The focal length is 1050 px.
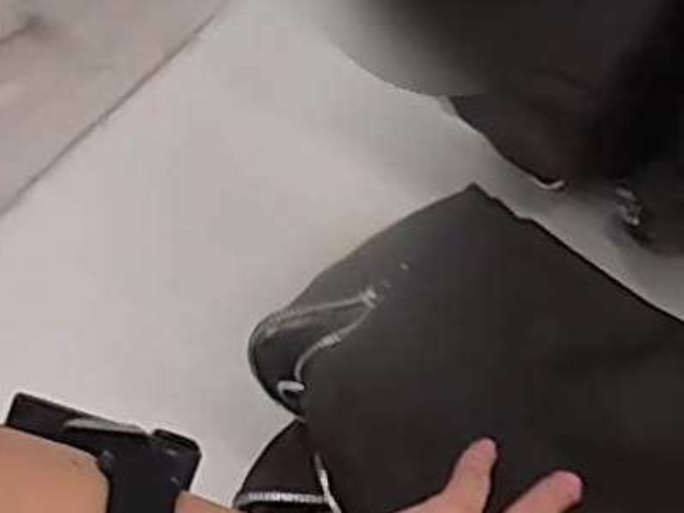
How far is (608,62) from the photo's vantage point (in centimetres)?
53.2

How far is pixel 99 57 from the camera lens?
2.276 feet

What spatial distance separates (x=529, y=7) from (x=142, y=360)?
312mm

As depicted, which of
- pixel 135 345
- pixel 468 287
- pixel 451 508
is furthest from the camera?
pixel 135 345

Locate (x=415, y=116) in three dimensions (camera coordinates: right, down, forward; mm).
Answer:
(45, -88, 686)

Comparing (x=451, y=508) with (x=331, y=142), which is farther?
(x=331, y=142)

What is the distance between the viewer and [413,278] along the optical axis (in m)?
0.48

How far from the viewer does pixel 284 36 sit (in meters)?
0.70

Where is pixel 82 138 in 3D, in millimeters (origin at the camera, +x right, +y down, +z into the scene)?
(-166, -75, 664)

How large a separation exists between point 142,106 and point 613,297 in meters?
0.34

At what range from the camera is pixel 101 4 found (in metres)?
0.75

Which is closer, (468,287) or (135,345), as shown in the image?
(468,287)

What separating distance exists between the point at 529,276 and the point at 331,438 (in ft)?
0.39

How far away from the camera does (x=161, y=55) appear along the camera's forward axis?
2.307ft

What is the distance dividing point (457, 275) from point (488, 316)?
0.075 ft

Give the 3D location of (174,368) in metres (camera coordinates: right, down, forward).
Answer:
(-0.109, 0.073, 0.670)

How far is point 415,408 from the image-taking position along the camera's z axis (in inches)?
18.32

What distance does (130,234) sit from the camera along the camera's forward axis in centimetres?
65.6

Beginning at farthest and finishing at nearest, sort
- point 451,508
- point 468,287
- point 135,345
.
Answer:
point 135,345, point 468,287, point 451,508

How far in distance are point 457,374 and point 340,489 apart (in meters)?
0.07

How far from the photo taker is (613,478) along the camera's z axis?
470 mm

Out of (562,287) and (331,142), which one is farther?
(331,142)

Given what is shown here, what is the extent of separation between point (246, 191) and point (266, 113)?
0.05 meters
